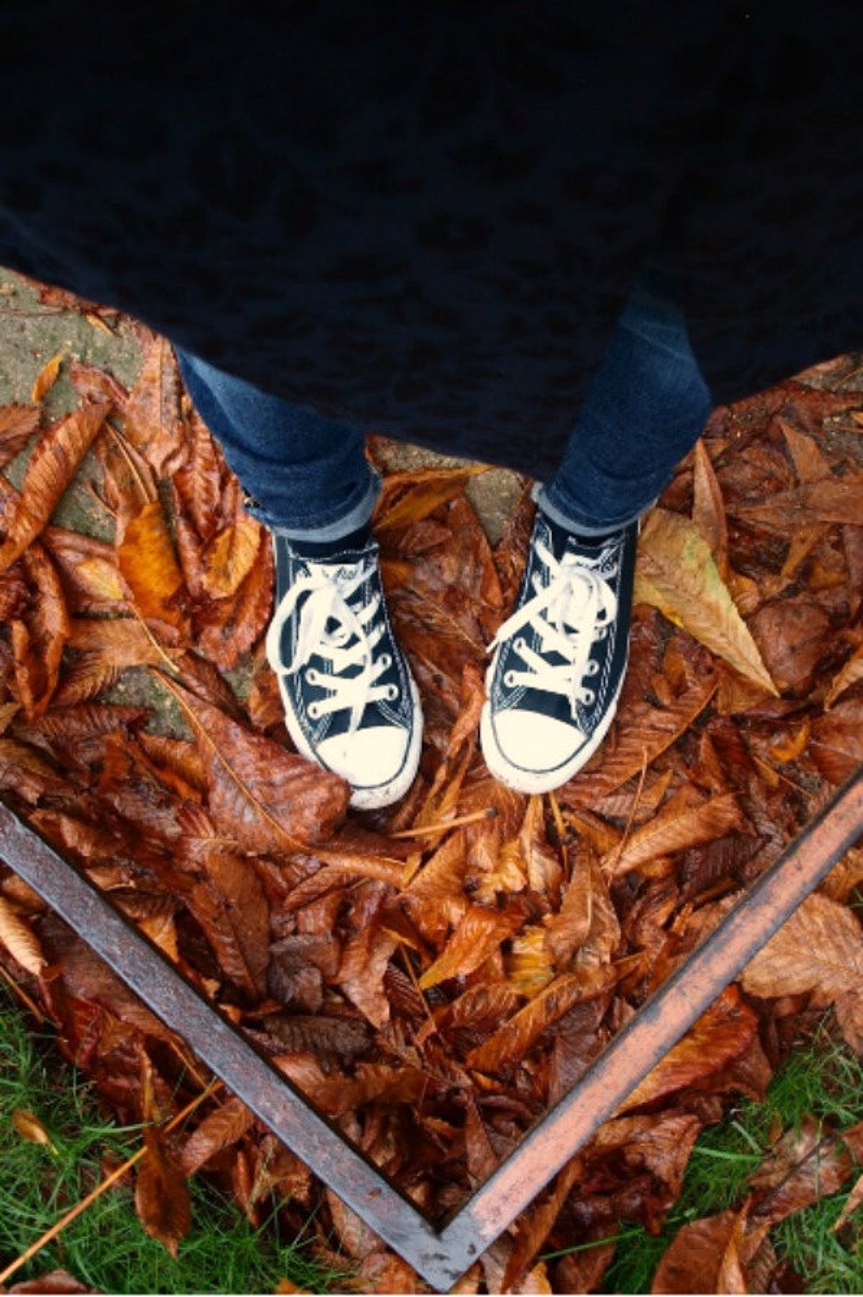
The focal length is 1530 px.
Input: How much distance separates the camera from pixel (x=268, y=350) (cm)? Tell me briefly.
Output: Pixel (x=268, y=350) has a depth from the camera of 75.1 cm.
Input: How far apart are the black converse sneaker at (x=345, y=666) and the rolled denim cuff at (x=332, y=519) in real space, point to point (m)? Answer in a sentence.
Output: A string stretched from the black converse sneaker at (x=345, y=666) to the rolled denim cuff at (x=332, y=519) would measure 0.160 m.
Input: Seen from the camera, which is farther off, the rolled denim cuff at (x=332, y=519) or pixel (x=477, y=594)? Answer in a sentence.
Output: Checking the rolled denim cuff at (x=332, y=519) against pixel (x=477, y=594), the farther from the camera turns out to be pixel (x=477, y=594).
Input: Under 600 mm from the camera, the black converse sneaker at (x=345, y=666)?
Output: No.
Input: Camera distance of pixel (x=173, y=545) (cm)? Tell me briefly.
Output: Pixel (x=173, y=545) sits 133.9 cm from the camera.
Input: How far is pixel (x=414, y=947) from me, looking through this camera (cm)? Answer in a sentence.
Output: In this image, the depth of pixel (x=414, y=947) is roughly 124.0 cm.
